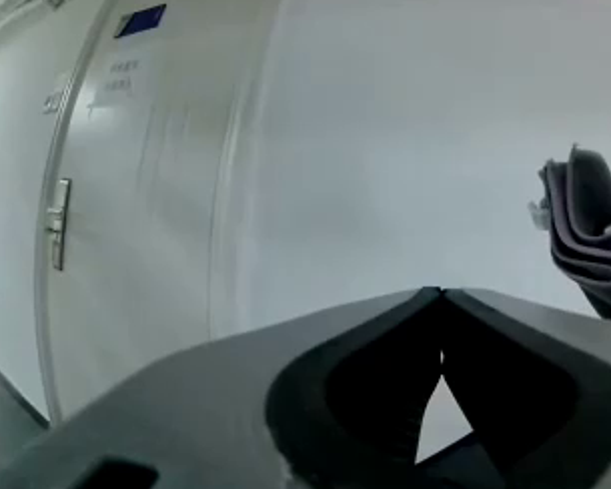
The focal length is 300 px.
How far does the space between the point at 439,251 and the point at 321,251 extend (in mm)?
271

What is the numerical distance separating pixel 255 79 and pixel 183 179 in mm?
360

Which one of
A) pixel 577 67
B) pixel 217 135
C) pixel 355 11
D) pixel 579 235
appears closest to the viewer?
pixel 579 235

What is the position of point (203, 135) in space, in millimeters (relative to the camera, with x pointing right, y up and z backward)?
(-317, 301, -911)

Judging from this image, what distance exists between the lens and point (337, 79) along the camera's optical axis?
0.725m

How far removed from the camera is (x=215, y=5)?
94.7 centimetres

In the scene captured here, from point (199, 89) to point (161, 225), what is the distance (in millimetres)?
427

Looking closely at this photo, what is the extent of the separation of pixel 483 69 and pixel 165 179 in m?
0.977

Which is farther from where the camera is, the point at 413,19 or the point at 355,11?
the point at 355,11

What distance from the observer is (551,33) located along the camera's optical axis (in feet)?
1.518

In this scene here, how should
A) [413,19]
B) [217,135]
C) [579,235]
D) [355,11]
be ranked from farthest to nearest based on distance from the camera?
[217,135]
[355,11]
[413,19]
[579,235]

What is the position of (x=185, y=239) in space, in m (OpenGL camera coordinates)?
(-0.340, 0.004, -0.931)

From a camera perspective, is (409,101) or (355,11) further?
(355,11)

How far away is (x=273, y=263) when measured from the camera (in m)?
0.798

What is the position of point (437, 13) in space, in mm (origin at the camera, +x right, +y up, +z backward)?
(313, 620, -601)

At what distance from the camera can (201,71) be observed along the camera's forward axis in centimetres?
93.7

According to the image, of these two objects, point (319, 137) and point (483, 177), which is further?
point (319, 137)

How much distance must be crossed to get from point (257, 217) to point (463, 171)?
0.521 meters

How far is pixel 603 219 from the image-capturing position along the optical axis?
143 millimetres

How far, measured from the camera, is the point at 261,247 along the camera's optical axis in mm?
813

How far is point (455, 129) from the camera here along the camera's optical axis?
59.3cm

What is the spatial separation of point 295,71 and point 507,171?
633mm

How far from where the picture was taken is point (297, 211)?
76.8 centimetres
